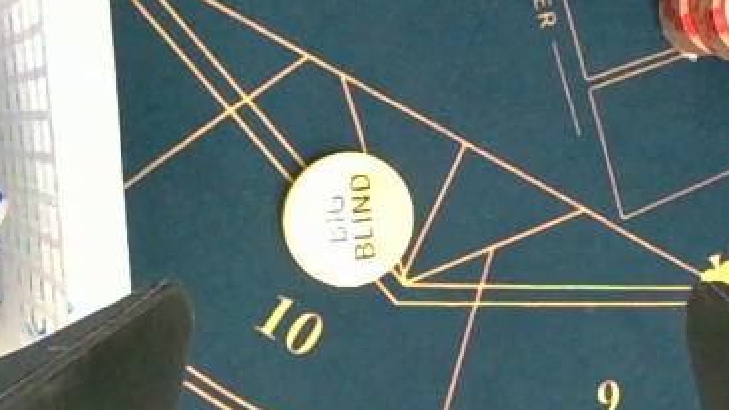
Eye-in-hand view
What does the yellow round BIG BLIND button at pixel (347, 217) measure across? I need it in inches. 2.0
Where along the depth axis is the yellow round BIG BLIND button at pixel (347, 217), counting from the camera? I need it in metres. 0.323
